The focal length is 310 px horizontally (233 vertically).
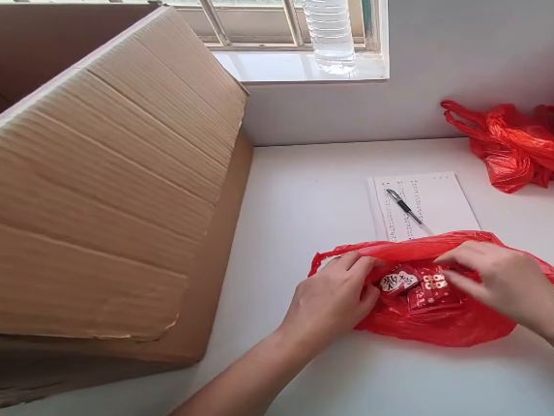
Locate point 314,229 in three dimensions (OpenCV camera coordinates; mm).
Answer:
(72, 61, 668)

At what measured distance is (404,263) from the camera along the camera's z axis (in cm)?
37.0

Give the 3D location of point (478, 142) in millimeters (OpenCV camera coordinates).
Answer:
(356, -166, 484)

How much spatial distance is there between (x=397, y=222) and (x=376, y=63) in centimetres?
38.0

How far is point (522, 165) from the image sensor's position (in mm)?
388

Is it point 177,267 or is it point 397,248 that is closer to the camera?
point 177,267

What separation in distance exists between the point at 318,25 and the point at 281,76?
0.720 ft

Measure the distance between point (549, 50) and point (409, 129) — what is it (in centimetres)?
32.9

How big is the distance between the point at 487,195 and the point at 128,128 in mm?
516

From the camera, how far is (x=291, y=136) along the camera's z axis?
2.315ft

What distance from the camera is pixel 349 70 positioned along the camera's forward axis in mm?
511

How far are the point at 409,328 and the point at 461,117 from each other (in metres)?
0.46

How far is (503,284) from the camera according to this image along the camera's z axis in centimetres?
22.4

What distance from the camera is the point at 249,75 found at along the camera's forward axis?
0.70 m

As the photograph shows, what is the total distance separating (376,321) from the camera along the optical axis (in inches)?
12.88

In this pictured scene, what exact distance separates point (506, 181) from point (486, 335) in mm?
320

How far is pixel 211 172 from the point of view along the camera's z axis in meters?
0.38

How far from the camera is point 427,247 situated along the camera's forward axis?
1.174ft

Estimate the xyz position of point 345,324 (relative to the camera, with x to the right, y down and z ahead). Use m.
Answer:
(0.063, 0.153, 0.307)
